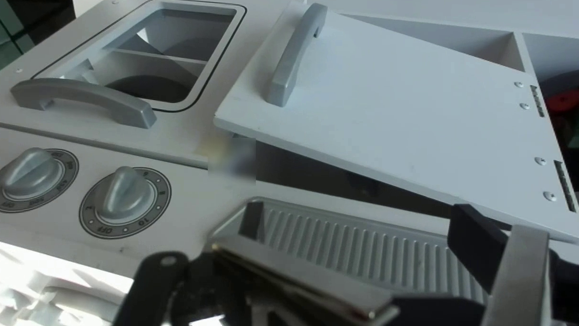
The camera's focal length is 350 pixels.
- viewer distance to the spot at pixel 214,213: 23 centimetres.
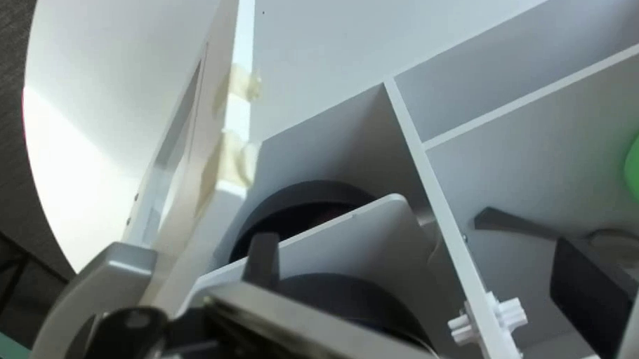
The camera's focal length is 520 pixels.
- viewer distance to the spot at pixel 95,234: 61 centimetres.
